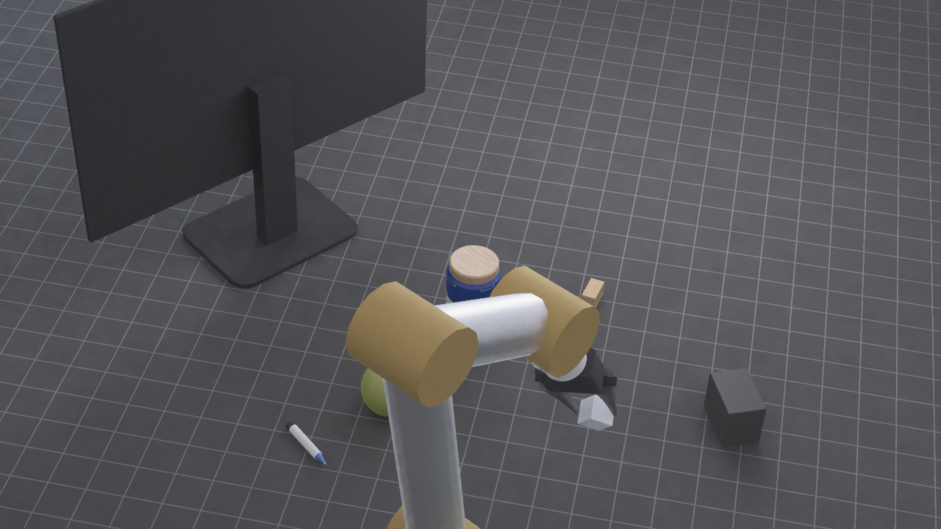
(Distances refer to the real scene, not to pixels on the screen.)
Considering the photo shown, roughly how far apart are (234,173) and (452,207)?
0.359 meters

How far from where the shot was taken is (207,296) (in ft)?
7.622

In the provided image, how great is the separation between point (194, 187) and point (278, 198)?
0.138m

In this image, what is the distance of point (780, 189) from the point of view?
2553 mm

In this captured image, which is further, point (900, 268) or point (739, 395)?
point (900, 268)

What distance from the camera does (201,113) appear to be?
220.3 centimetres

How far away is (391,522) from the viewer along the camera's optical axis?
182.3 centimetres

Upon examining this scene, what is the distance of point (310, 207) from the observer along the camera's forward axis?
246.3cm

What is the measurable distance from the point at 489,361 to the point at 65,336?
0.826 m

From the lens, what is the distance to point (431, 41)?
2.826m

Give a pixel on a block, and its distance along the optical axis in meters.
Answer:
(593, 292), 2.321 meters

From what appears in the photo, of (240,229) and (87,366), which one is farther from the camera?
(240,229)

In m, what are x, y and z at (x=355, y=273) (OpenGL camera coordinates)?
(-0.166, -0.013, -2.371)

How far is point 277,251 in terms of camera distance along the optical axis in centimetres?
238.5

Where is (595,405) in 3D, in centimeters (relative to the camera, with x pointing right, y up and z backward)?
(15.2, -17.2, -199.5)

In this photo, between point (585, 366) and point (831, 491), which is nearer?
point (585, 366)

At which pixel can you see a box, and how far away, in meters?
(734, 408), 2.107 meters

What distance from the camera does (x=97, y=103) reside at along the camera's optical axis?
81.67 inches

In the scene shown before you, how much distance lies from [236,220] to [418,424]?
35.40 inches
